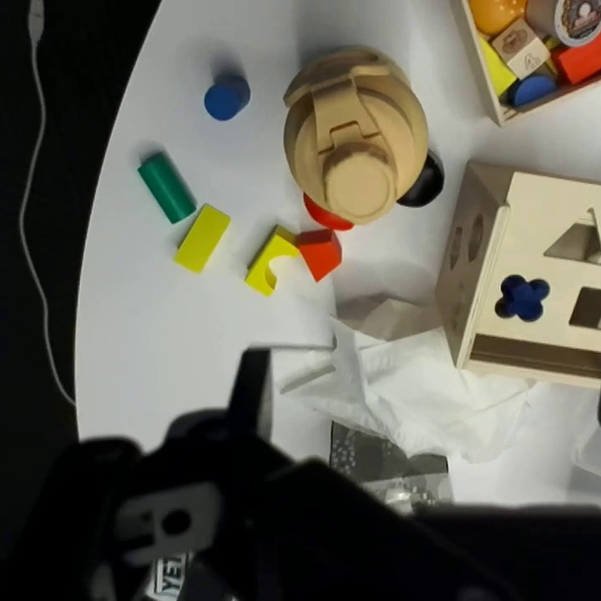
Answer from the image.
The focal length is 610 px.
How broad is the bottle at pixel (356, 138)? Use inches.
3.4in.

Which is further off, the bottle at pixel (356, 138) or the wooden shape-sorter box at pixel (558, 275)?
The wooden shape-sorter box.

